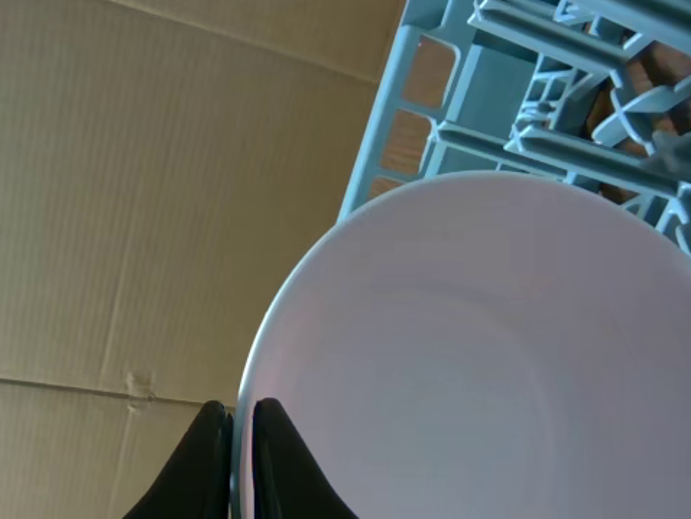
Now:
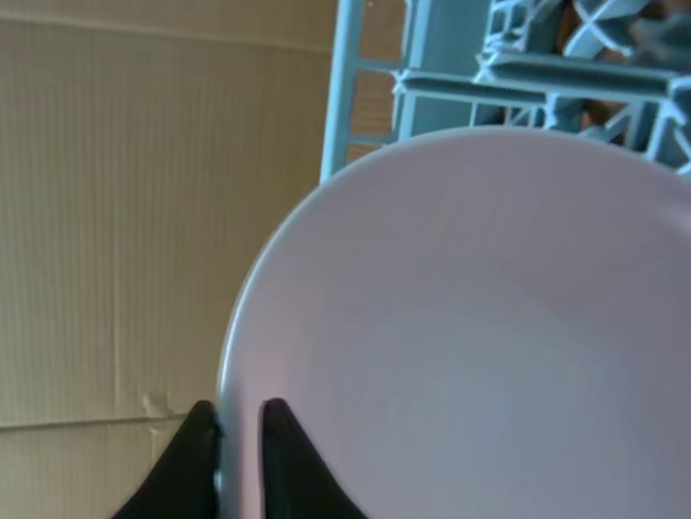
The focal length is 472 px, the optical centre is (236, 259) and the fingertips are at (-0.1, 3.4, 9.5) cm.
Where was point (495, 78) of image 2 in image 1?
[524, 149]
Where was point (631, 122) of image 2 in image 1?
[639, 210]
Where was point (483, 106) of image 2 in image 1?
[507, 167]
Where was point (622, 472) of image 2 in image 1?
out of view
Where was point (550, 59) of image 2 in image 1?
[575, 142]
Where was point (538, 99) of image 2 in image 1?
[559, 172]
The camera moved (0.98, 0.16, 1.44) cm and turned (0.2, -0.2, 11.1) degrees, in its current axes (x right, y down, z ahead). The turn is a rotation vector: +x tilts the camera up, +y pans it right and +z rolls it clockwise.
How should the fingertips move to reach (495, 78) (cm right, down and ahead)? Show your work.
In image 1: (524, 149)
Lens distortion: small
Without the rotation = (524, 149) rotated by (-0.2, 0.2, -11.1) degrees = (500, 97)
Shift in y = 97 - 78 = 19 px
Pixels from centre = 97 - 259 = -162 px
Depth = (focal length · move down - pixels from centre · move ahead) / shift = (472 · 0.16 - (-162) · 1.44) / 19 = (75.52 - (-233.28)) / 19 = 308.8 / 19 = 16.3 cm
Right of the camera = (x - centre x) · depth / focal length = (495 - 236) · 16.3 / 472 = 8.9 cm
Down from the camera = (y - centre y) · depth / focal length = (78 - 259) · 16.3 / 472 = -6.3 cm
Offset = (right, down, depth) - fingertips = (8.9, -6.3, 16.3) - (-0.1, 3.4, 9.5) = (9.0, -9.7, 6.8) cm
Is that point where the fingertips would close? no
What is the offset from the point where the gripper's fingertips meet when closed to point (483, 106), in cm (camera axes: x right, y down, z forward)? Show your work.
In image 1: (507, 167)
Lens distortion: small, but there's too little parallax to triangulate reliably
Estimated depth ≈ 26.1 cm
Right of the camera ≈ 13.8 cm
Down from the camera ≈ -8.6 cm
Offset = (right, down, depth) - fingertips = (13.8, -8.6, 26.1) - (-0.1, 3.4, 9.5) = (13.9, -12.0, 16.6) cm
Is that point where the fingertips would close? no
